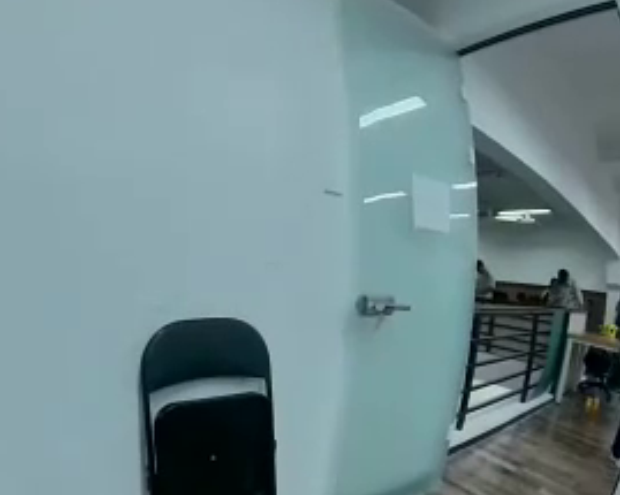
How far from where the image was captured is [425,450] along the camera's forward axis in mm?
1667

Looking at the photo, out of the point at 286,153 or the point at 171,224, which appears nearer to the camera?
the point at 171,224

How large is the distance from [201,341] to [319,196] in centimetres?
69.6

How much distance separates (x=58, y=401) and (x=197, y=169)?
82.5 cm

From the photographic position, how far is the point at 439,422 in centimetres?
173.3

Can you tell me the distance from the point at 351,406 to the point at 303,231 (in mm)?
666

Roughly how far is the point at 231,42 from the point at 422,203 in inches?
37.74

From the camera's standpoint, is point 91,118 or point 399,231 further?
point 399,231

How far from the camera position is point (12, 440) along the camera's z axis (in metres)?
0.607

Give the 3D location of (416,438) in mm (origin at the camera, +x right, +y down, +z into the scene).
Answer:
(567, 858, 1596)

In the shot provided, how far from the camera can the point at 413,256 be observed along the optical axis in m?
1.548

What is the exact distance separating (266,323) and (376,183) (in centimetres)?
68.3

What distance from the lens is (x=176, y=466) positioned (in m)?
0.831

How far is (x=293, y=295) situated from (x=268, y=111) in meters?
0.646

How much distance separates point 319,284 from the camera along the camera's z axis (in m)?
1.352

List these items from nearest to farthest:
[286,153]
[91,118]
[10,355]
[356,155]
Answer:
[10,355] < [91,118] < [286,153] < [356,155]

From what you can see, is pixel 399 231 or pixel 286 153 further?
pixel 399 231

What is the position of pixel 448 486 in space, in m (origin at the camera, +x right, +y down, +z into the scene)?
(0.935, 1.299, 1.851)

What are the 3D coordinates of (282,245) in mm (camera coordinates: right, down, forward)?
(-93, -9, 1254)

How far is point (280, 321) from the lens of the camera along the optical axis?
1.227 m

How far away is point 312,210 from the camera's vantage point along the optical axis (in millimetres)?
1350

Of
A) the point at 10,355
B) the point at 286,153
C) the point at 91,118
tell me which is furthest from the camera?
the point at 286,153

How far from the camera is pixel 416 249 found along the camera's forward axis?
5.117 ft
